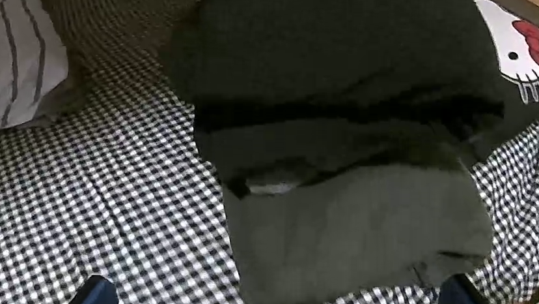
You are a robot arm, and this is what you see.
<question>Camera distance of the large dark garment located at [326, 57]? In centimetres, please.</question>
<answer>29.8 centimetres.</answer>
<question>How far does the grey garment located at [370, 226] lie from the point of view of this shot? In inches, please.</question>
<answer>15.3 inches.</answer>
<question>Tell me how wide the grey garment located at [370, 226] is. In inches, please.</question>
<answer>4.8 inches.</answer>
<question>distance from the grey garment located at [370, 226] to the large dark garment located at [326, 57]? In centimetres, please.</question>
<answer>17.6 centimetres.</answer>
